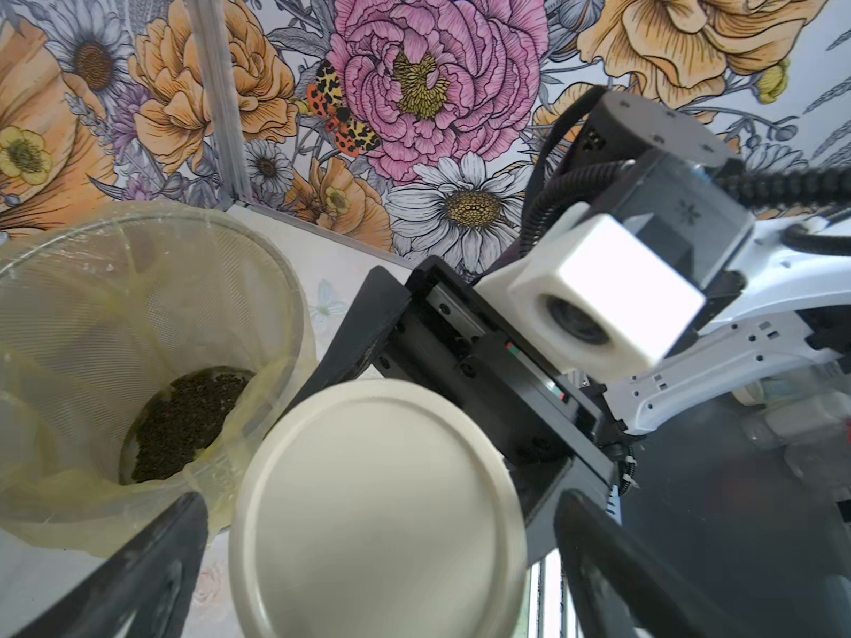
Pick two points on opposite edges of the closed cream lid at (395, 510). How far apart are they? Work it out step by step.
Real size ≈ 7.3 cm
Opposite edges: (236, 510), (520, 510)
Size in the image = 520 - 236 = 284 px
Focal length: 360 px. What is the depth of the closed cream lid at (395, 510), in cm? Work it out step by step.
Depth = focal length × real size / size in the image = 360 × 7.3 / 284 = 9.3 cm
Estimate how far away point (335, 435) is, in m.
0.096
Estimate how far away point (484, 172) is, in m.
0.646
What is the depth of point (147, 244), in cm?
36.3
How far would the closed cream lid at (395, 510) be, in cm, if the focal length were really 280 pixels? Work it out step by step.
Depth = focal length × real size / size in the image = 280 × 7.3 / 284 = 7.2 cm
